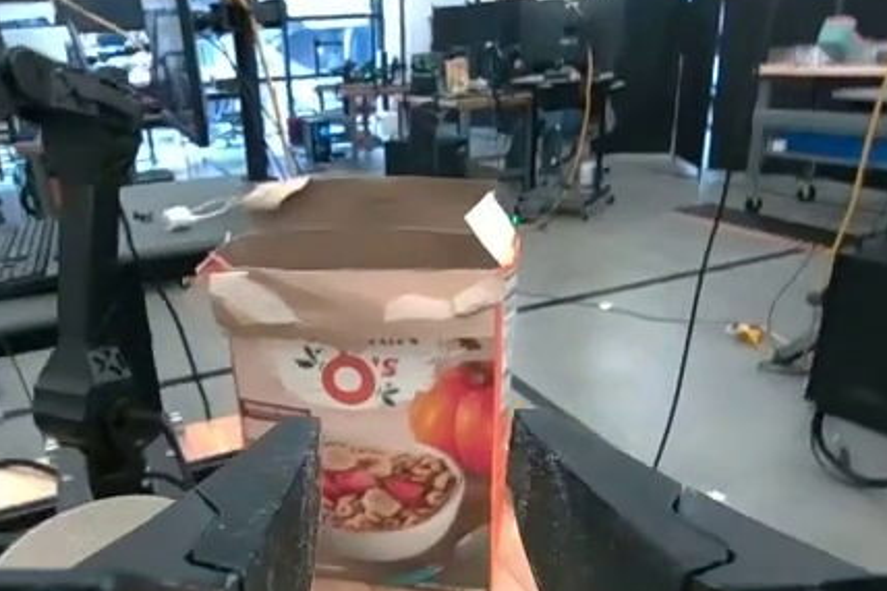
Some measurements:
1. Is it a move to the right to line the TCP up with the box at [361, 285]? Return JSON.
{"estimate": false}
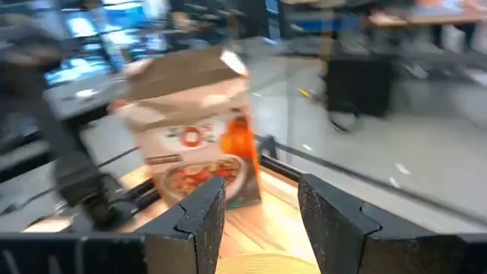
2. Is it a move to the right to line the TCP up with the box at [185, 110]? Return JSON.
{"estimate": false}
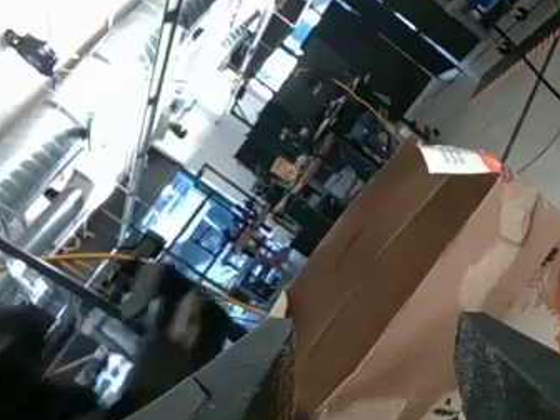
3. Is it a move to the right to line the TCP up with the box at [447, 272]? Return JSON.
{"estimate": true}
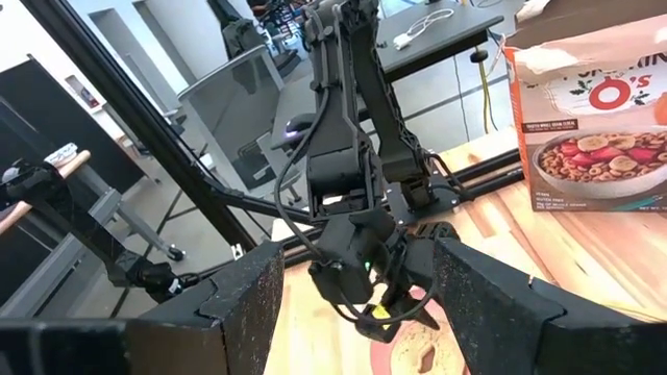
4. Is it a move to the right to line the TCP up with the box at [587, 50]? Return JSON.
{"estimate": true}
